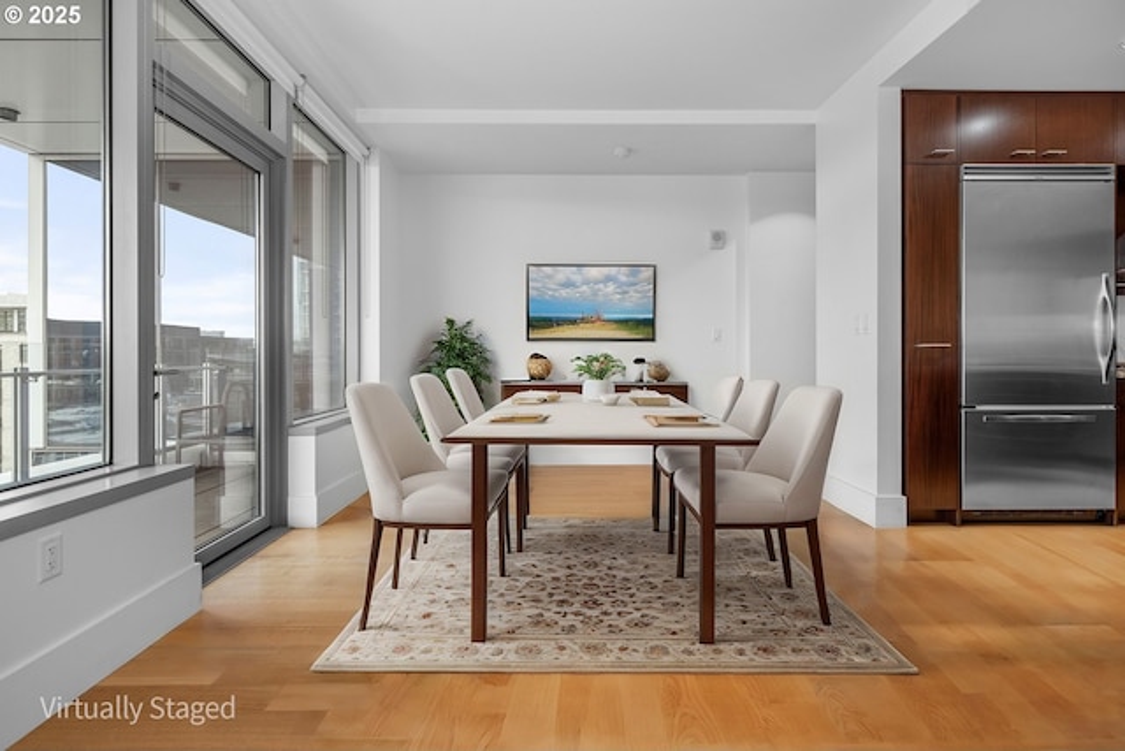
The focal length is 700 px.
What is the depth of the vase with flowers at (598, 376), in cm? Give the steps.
Edges: (573, 369), (625, 369)
Physical span ≈ 27.5 cm
Apparent span = 625 - 573 = 52 px
Depth = focal length × physical span / apparent span = 700 × 27.5 / 52 = 370.2 cm
